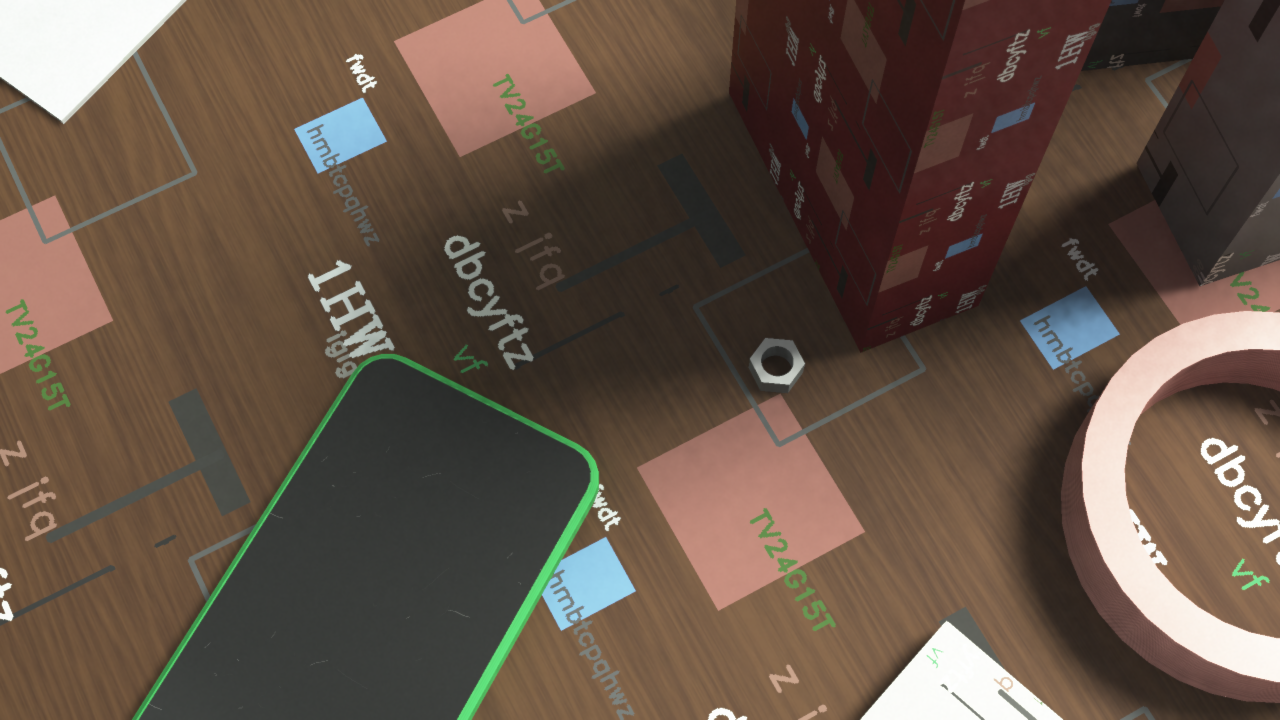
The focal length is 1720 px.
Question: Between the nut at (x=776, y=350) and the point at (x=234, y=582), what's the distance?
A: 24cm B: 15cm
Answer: B

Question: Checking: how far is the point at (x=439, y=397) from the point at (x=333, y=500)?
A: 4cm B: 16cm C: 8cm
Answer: A

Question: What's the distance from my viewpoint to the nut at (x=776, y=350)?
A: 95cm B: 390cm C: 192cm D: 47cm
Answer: D

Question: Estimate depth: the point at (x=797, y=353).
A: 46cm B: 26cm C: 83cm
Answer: A

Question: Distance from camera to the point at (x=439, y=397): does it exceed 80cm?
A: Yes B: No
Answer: B

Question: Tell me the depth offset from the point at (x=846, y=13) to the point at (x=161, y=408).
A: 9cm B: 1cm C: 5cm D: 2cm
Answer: A

